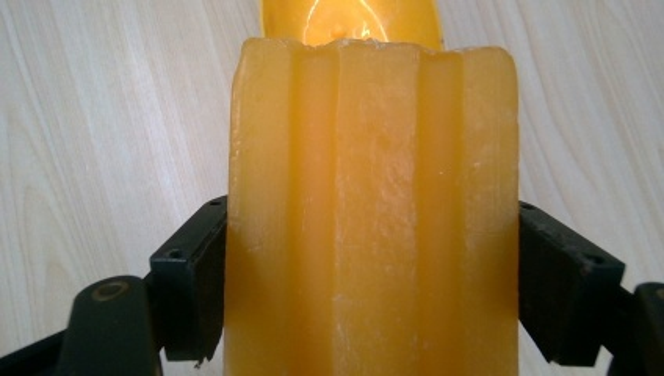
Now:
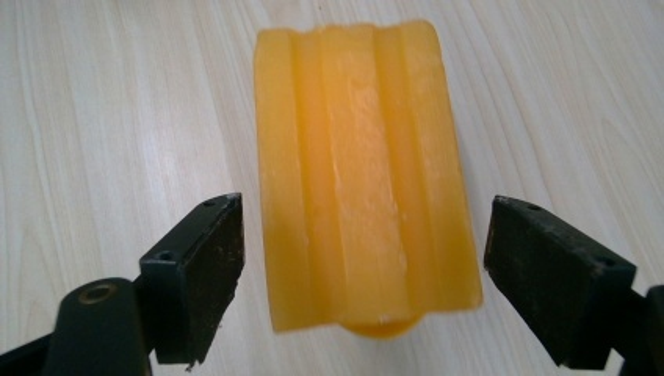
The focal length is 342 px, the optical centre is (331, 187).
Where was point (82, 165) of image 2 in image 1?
[61, 51]
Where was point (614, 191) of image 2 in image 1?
[602, 66]
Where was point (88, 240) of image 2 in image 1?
[77, 127]
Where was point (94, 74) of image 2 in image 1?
out of view
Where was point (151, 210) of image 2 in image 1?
[139, 96]
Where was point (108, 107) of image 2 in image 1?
out of view
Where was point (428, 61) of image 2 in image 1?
moved
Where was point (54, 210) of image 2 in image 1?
[37, 98]
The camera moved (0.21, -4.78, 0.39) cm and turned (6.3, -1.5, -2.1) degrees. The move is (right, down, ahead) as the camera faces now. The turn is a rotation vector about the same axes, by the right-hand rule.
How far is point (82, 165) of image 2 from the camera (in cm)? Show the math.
Same point in image 1: (61, 51)
Lens distortion: small
With the camera's turn undone = (61, 51) rotated by (-6.3, 1.5, 2.1) degrees = (89, 86)
Disparity in y = 86 − 165 = -79 px
Pixels from centre = 86 − 187 = -101 px
Depth = (focal length × move down − pixels from centre × move ahead) / disparity = (342 × (-4.78) − (-101) × 0.39) / (-79) = (-1634.76 − (-39.39)) / (-79) = -1595.37 / (-79) = 20.2 cm
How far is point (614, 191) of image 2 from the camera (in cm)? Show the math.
Same point in image 1: (602, 66)
Lens distortion: small
With the camera's turn undone = (602, 66) rotated by (-6.3, 1.5, 2.1) degrees = (612, 115)
Disparity in y = 115 − 191 = -76 px
Pixels from centre = 115 − 187 = -72 px
Depth = (focal length × move down − pixels from centre × move ahead) / disparity = (342 × (-4.78) − (-72) × 0.39) / (-76) = (-1634.76 − (-28.08)) / (-76) = -1606.68 / (-76) = 21.1 cm
